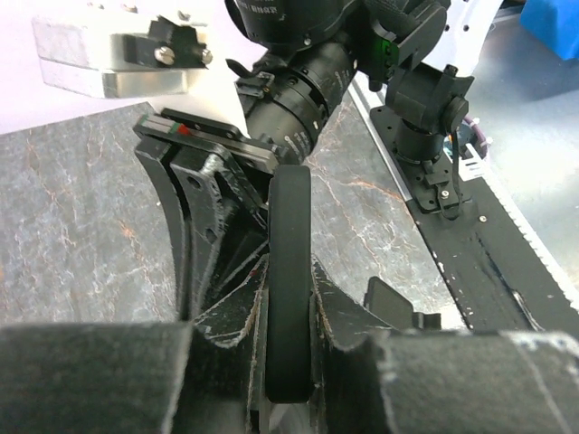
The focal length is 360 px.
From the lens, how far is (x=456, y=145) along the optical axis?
1.426 feet

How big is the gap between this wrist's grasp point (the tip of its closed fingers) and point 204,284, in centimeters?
6.8

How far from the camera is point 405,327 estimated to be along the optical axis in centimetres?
29.5

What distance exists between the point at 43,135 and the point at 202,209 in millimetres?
586

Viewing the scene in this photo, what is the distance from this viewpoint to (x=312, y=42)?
18.8 centimetres

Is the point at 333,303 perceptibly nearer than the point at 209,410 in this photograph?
No

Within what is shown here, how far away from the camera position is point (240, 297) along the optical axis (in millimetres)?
98

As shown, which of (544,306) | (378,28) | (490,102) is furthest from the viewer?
(490,102)

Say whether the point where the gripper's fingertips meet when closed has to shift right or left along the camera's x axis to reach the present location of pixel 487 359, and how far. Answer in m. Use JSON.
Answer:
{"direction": "right", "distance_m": 0.019}

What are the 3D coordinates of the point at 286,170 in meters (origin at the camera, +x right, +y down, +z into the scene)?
(-0.003, -0.015, 0.115)

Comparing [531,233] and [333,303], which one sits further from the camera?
[531,233]

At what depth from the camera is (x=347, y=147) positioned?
52.6cm

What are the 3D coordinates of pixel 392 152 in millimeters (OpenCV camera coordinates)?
(137, -93, 501)

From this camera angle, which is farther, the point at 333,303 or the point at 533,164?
the point at 533,164

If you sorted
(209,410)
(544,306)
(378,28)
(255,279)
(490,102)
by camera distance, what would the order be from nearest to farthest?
(209,410), (255,279), (378,28), (544,306), (490,102)

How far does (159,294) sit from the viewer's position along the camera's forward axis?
0.42 m

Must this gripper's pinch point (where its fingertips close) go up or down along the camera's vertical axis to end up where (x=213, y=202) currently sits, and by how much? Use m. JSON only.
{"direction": "up", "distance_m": 0.026}

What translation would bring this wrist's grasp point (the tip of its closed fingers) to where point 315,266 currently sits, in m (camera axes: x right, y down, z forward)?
(0.009, -0.001, -0.020)

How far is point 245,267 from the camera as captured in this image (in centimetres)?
21.0

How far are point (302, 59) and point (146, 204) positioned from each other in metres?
0.37

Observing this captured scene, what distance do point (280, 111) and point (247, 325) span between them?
0.464 ft

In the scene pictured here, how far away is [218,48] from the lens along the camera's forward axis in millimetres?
133

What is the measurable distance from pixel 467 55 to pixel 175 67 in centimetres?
33.2

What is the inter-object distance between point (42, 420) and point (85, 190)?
57.4 cm

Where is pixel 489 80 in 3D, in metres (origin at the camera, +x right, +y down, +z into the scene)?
(0.321, -0.226, 0.579)

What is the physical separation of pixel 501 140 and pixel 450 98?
189mm

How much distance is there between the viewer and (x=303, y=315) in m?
0.10
